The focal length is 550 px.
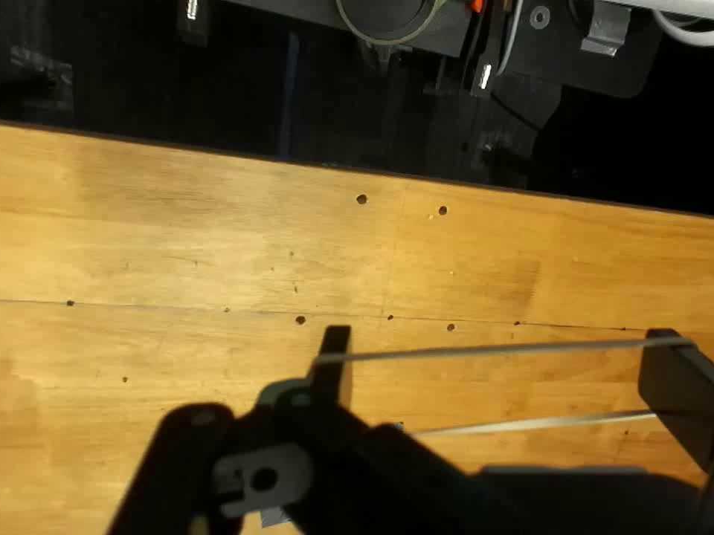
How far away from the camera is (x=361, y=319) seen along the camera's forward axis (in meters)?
0.55

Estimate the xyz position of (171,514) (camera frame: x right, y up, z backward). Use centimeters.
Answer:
(-2.8, -3.8, -8.5)

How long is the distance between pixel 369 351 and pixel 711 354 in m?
0.45

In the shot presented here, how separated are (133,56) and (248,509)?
4.299 ft

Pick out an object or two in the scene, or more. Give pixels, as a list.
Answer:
- pale elastic band (509,348)

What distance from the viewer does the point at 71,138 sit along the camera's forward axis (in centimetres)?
44.1

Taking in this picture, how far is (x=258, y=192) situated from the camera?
0.48 m

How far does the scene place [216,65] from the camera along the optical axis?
126.3 cm

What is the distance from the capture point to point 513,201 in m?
0.53

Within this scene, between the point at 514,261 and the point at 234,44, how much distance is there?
961 millimetres

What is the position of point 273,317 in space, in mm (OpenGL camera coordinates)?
(-79, -48, -530)

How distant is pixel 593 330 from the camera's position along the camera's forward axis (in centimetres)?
60.8

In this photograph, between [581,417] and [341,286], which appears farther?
[581,417]

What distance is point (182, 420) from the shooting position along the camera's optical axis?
10.8 cm

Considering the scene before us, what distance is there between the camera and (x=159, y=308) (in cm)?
50.7

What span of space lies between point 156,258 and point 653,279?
1.712ft

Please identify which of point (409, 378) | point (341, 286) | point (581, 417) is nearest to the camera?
point (341, 286)

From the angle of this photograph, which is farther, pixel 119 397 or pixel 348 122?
pixel 348 122
